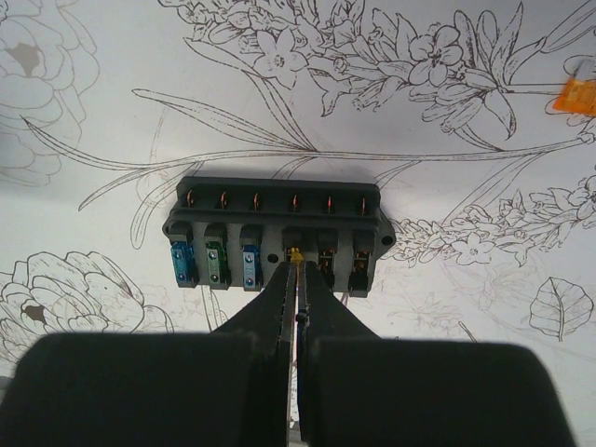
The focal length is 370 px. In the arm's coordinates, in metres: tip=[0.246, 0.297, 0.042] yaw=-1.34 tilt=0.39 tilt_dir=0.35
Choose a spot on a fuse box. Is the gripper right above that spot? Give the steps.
Fuse box: at (279, 219)
Going straight down, the gripper lands at: (289, 253)
Gap right in the image: about -0.004 m
Gap up in the image: about 0.013 m
Image right, in the arm's axes = (cos(yaw), sin(yaw)) = (cos(-1.34), sin(-1.34)) = (0.229, -0.973)
Image up, in the arm's axes = (-sin(yaw), cos(yaw)) = (0.973, 0.229)
Move = gap right * image right + gap up * image up = -0.004 * (0.229, -0.973) + 0.013 * (0.973, 0.229) = (0.012, 0.007) m
Goal = tip + move = (0.246, 0.297) + (0.012, 0.007) = (0.258, 0.304) m
Distance to move = sqrt(0.012^2 + 0.007^2) = 0.014 m
Lined up (within 0.02 m)? 0.014 < 0.02, so yes
